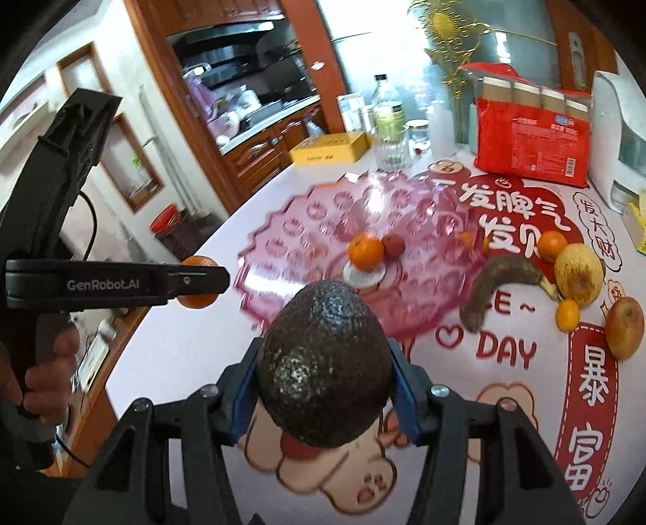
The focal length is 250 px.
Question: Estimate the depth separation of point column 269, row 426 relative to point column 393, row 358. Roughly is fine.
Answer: Roughly 11 cm

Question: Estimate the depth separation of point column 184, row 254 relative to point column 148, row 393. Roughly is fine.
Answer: Roughly 100 cm

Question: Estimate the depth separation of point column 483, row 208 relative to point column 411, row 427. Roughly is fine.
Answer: Roughly 26 cm

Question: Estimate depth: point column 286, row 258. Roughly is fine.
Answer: Roughly 32 cm

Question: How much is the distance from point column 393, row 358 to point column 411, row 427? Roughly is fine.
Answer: Roughly 4 cm

